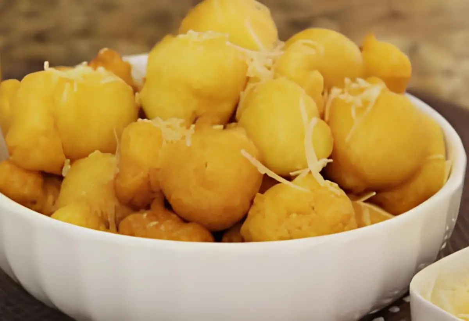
I'd like to know the width of the round fried snack located at (68, 116). Spell it out.
Thirty-seven millimetres.
How far off is the round fried snack located at (68, 116) from whoever took this picture? Spell it out.
Three hundred forty millimetres.
How much jaw opening does the shredded cheese located at (309, 145) require? Spell it out.
Three millimetres.
Give me the direct distance from the grated cheese strand located at (269, 171) to the round fried snack located at (68, 116). Spell it out.
Eighty-one millimetres.
the grated cheese strand located at (269, 171) how wide
Spell it out.
Two millimetres.
Compute the depth of the shredded cheese located at (309, 145) in camera coordinates. Spell it out.
Three hundred twenty-five millimetres.
Can you tell how far the grated cheese strand located at (269, 171) is from the camera? Spell it out.
Three hundred twenty-three millimetres.
